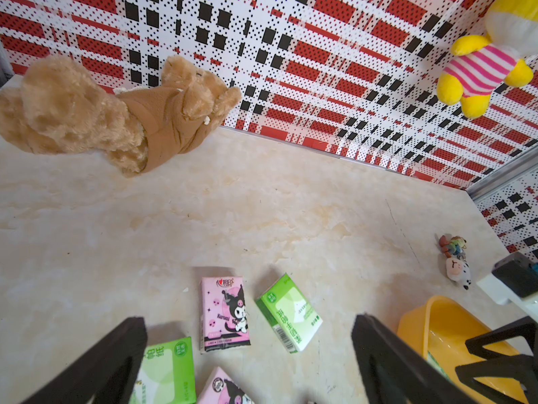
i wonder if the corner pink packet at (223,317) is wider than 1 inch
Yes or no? yes
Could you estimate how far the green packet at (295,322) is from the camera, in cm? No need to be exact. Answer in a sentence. The green packet at (295,322) sits 28 centimetres from the camera.
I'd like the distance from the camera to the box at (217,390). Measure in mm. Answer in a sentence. Seen from the camera, the box at (217,390) lies at a depth of 218 millimetres.
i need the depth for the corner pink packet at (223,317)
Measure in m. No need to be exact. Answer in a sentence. Relative to the camera, the corner pink packet at (223,317) sits at a depth of 0.25 metres.
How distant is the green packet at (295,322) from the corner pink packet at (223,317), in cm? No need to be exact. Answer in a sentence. The corner pink packet at (223,317) and the green packet at (295,322) sit about 9 centimetres from each other.
